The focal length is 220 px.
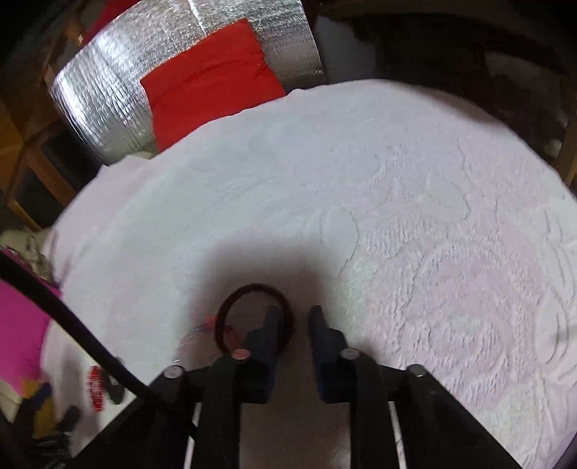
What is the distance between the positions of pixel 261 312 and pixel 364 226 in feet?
0.304

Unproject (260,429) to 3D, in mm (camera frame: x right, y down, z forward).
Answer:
(-18, 100, 97)

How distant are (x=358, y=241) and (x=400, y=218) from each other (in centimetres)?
3.8

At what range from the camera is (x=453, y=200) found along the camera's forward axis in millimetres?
143

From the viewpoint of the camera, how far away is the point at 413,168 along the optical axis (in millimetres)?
171

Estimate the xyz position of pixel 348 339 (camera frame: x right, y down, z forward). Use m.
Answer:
(0.032, 0.048, 0.116)

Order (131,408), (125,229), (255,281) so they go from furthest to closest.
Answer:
(125,229), (255,281), (131,408)

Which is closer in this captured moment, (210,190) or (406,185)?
(406,185)

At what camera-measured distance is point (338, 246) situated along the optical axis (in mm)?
151

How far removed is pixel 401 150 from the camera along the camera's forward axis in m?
0.188

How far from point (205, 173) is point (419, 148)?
266 millimetres

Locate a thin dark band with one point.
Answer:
(252, 318)

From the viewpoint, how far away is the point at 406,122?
21.7cm

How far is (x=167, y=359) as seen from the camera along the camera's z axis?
0.452ft

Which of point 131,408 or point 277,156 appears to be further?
point 277,156

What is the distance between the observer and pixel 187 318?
15.2 cm

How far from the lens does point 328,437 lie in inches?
3.44

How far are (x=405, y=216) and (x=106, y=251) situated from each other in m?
0.409
